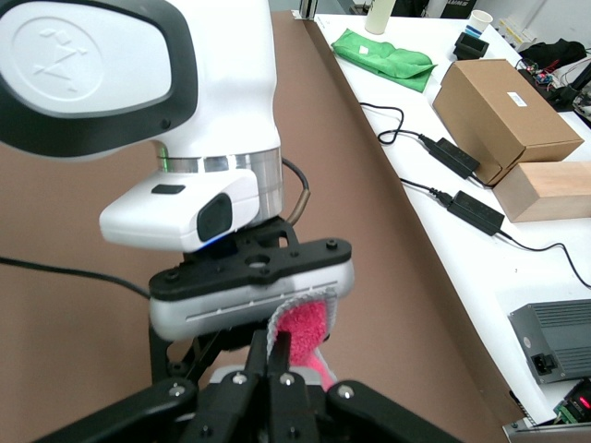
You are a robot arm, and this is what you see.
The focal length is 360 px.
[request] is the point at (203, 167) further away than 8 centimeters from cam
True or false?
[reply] True.
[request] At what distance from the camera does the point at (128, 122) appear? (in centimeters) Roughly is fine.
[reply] I'd say 16 centimeters.
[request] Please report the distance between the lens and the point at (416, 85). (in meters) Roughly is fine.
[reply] 0.98 meters from the camera.
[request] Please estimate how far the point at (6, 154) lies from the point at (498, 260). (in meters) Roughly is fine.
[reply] Approximately 0.95 meters.
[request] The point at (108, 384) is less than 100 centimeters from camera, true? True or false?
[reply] True.
